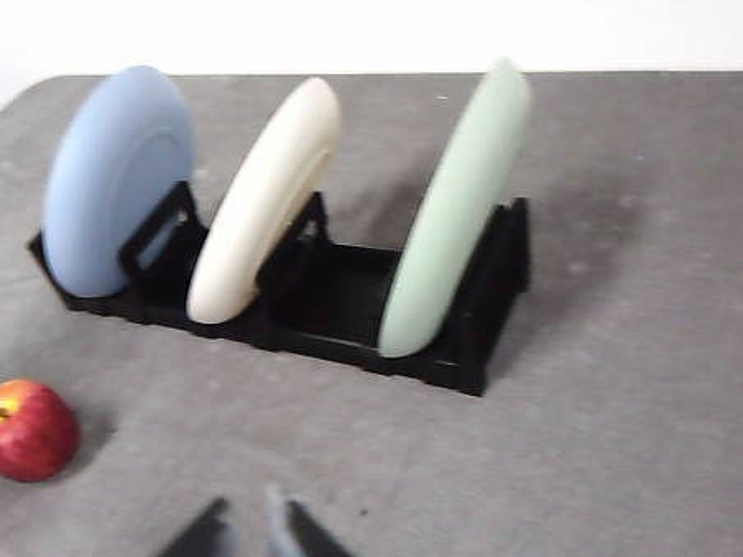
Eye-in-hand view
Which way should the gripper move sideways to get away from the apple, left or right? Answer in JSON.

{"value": "right"}

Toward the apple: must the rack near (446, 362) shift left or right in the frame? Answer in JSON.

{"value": "left"}

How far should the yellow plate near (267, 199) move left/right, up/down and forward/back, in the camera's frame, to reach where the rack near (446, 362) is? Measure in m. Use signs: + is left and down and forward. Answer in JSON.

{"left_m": -0.120, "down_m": 0.104, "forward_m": 0.020}

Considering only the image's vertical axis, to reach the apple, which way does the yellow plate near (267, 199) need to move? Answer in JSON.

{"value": "down"}

